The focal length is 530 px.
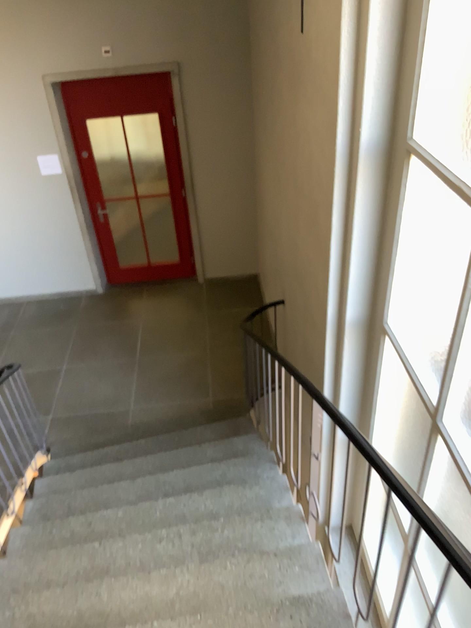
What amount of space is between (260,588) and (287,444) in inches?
41.8

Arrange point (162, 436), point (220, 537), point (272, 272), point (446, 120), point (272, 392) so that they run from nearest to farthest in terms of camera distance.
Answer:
point (446, 120) < point (220, 537) < point (272, 392) < point (162, 436) < point (272, 272)

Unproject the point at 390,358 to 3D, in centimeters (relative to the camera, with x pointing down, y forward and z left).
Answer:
(26, 268, -79)

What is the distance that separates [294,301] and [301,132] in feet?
4.89

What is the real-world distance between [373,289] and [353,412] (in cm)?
90

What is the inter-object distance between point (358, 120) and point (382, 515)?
5.28ft

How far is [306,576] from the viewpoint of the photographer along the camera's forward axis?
2316mm

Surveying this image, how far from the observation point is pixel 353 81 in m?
2.07

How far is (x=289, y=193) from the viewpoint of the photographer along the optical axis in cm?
373

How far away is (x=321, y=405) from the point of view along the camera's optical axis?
7.86ft

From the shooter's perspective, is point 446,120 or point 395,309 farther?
point 395,309

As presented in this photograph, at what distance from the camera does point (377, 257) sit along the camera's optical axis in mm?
2414

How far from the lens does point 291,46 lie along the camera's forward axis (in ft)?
9.92

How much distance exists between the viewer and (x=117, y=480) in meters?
3.47

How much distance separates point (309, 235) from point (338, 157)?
577mm

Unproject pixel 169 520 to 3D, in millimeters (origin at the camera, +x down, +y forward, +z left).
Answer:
(1164, 2879, 356)

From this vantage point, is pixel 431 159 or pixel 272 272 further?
pixel 272 272

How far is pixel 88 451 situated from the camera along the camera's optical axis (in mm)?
4023

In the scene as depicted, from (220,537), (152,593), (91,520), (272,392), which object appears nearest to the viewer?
(152,593)

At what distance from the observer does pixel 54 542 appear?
2.79 m

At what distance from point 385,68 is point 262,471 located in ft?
7.81

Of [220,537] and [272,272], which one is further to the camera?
[272,272]

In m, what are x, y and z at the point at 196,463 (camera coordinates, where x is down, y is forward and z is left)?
(1.05, 3.55, 0.26)
